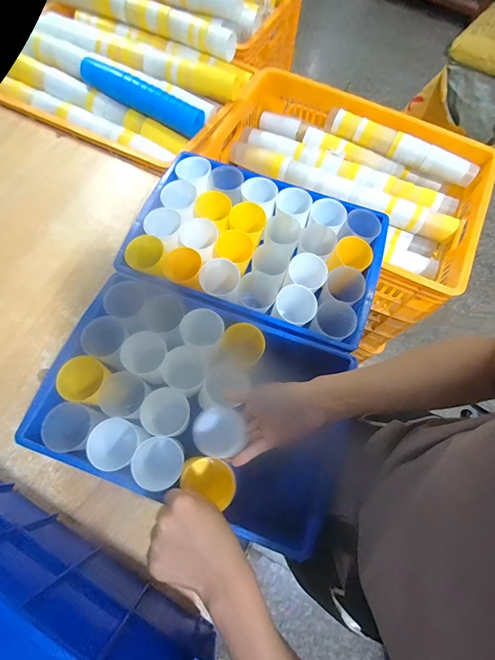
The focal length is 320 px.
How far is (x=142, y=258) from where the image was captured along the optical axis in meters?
0.51

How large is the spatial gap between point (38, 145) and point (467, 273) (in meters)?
1.01

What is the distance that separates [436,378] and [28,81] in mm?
1123

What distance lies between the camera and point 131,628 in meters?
0.34

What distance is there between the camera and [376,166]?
2.864 feet

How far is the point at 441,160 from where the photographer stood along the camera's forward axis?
2.704 ft

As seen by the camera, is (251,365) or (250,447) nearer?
(250,447)

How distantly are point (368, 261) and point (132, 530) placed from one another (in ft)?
1.83

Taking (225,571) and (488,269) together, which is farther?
(488,269)

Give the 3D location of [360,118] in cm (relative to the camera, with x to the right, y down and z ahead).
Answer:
(29.6, -55.4, 84.3)

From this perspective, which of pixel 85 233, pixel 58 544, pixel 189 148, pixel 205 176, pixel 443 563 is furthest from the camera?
pixel 189 148

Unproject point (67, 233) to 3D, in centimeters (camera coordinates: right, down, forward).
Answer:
(-37.5, -20.0, 67.1)

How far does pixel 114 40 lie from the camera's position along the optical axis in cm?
86.6

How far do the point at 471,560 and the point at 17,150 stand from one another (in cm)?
105.9

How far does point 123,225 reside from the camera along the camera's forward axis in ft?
2.25

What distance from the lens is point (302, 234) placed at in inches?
22.30

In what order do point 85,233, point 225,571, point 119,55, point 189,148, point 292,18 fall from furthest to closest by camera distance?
1. point 292,18
2. point 119,55
3. point 189,148
4. point 85,233
5. point 225,571

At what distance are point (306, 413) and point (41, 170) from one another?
0.81 metres

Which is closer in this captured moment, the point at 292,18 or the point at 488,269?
the point at 292,18

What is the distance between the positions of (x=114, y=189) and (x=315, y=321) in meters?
0.55

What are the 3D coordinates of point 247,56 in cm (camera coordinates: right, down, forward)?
(-0.1, -79.1, 93.3)

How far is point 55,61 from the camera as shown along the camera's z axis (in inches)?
32.89

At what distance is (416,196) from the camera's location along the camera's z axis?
0.83m
